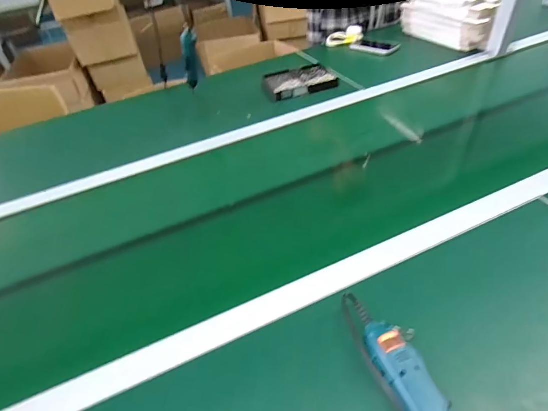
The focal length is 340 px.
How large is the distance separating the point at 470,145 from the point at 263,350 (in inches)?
41.87

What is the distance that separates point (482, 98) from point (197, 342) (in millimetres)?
1058

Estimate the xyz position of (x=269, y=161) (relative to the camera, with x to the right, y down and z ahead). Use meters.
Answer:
(-0.014, -0.145, 1.136)

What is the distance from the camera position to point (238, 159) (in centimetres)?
111.0

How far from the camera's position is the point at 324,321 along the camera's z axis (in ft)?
1.402

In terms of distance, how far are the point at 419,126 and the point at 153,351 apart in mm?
1152

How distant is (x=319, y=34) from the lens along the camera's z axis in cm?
118.7

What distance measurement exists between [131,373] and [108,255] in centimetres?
20.8

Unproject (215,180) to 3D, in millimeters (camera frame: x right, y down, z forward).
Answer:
(-208, -88, 1214)

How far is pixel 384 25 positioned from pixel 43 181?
50.21 inches

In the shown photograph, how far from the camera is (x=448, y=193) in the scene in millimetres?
1199

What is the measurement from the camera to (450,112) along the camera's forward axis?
112.2 cm

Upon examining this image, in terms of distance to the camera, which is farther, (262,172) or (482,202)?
(262,172)

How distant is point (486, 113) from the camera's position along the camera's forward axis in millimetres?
1085

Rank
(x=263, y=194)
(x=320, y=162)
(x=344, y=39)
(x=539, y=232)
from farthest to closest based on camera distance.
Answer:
(x=320, y=162), (x=344, y=39), (x=263, y=194), (x=539, y=232)

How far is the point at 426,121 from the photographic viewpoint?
1.209 metres

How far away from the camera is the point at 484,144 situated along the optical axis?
45.77 inches

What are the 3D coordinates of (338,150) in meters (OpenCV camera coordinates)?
(0.253, -0.216, 1.338)

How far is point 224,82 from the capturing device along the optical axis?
99.8cm

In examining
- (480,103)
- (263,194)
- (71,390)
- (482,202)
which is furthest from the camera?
(480,103)

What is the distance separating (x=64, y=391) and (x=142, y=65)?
7.931 ft

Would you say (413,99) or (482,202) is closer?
(482,202)

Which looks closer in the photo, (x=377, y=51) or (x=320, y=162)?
(x=377, y=51)
